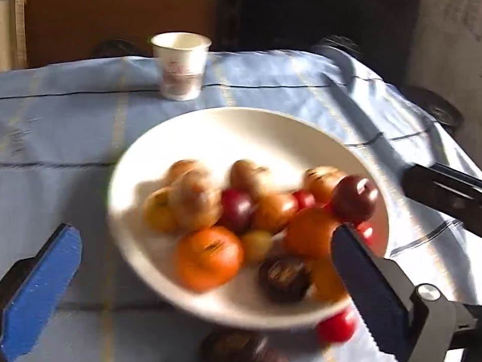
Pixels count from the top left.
<question>Supposing the image were spun a quarter turn four times, would the dark round fruit at (284, 277) lie to the right or left of the pale brown fruit at (194, 195)?</question>
<answer>right</answer>
<question>To stack the pale brown fruit at (194, 195) on top of the dark round fruit at (284, 277), which way across the picture must the pale brown fruit at (194, 195) be moved, right or left?</question>
<answer>right</answer>
<question>Trimming the picture strip by strip from its top, does the dark round fruit at (284, 277) survive longer than the pale brown fruit at (194, 195)?</question>
<answer>yes</answer>
